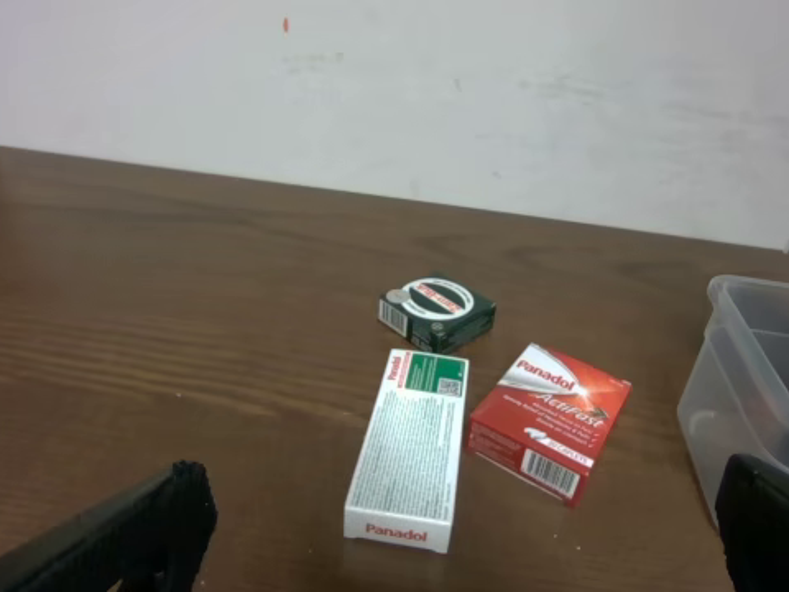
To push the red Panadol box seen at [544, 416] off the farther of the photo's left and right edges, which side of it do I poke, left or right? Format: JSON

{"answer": "right"}

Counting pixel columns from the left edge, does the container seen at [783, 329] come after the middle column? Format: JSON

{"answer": "yes"}

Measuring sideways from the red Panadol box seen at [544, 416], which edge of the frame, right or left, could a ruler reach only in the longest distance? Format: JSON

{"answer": "left"}

